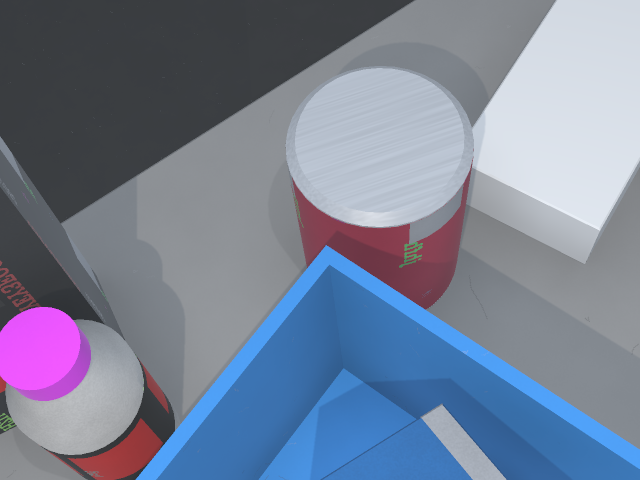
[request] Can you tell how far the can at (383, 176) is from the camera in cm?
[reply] 36.0 centimetres
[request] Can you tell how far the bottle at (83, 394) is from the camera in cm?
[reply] 33.5 centimetres
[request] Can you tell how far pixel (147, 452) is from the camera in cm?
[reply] 39.3 centimetres
